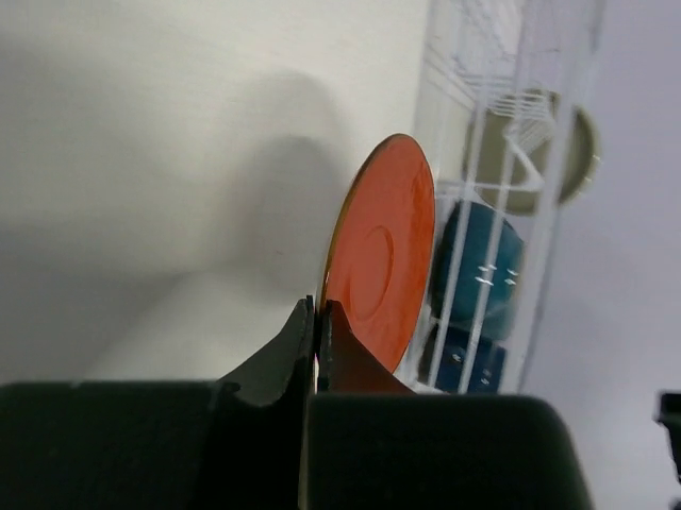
1. Distance of pixel <444, 313> from the lens? Measure in cm.
About 37.9 centimeters
2. I want to know how far pixel <72, 49> is from the camera. Measure in cm.
About 11.5 centimeters
3. Estimate the depth separation of pixel <620, 421> relative to pixel <370, 107>. Measure in cm.
About 44.2 centimeters
4. camera to pixel <386, 276> distance pls
Measure in cm.
About 19.5 centimeters
